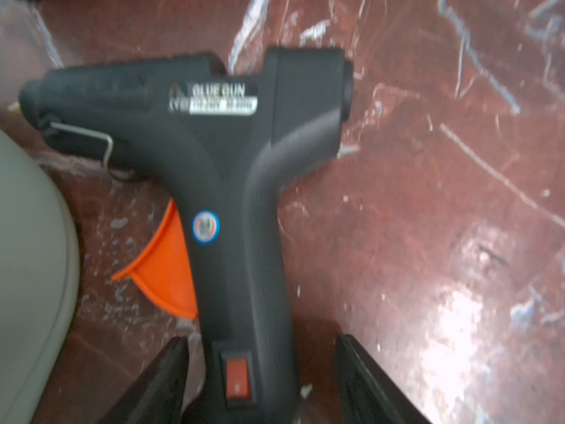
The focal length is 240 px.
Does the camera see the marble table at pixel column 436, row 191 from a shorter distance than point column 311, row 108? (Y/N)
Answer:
N
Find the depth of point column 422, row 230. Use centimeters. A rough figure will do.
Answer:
approx. 10 cm
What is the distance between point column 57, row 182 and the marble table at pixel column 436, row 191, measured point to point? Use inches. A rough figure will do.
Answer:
approx. 8 in
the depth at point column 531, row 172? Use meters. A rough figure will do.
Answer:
approx. 0.10 m
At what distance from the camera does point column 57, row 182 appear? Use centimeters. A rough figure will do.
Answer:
approx. 12 cm
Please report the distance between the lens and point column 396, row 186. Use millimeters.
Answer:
approx. 107 mm
